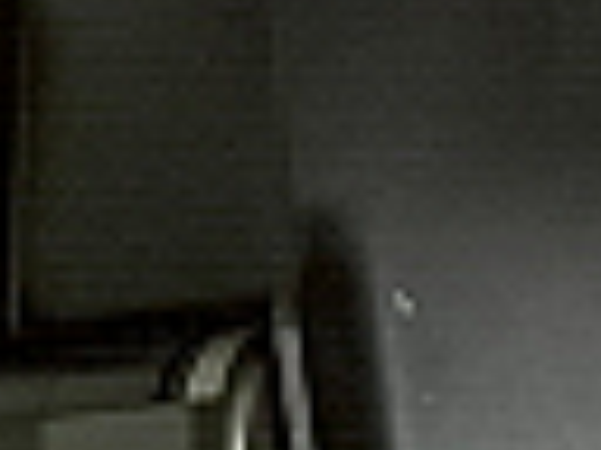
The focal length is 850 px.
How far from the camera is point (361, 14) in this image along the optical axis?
412 mm

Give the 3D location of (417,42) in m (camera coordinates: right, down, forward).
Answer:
(0.057, -0.089, 0.402)

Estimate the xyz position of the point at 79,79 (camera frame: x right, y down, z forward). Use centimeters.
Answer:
(-13.3, -8.9, 51.6)

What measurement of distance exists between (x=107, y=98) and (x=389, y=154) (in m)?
0.19

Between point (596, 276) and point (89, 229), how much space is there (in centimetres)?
28.2

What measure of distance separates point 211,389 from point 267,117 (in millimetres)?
171

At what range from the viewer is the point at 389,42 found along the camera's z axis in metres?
0.41

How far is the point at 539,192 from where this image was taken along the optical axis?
1.258ft

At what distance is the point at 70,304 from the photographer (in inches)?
19.43

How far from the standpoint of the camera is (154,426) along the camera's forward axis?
1.050 feet

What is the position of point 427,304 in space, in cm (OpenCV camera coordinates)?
(5.9, 3.7, 39.3)

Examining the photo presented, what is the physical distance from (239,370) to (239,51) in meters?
0.20

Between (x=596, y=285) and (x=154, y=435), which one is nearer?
(x=154, y=435)

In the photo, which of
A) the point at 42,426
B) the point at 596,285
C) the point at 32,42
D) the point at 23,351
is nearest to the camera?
the point at 42,426

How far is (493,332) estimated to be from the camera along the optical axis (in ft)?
1.26

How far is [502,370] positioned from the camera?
382 millimetres

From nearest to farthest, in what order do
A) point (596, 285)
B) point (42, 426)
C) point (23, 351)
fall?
point (42, 426), point (596, 285), point (23, 351)

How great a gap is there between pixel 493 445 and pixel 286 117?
183 millimetres

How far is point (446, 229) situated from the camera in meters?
0.39

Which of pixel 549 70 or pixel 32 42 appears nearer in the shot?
pixel 549 70

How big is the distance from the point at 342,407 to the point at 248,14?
8.86 inches

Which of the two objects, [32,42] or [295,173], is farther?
[32,42]

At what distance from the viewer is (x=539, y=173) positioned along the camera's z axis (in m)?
0.38
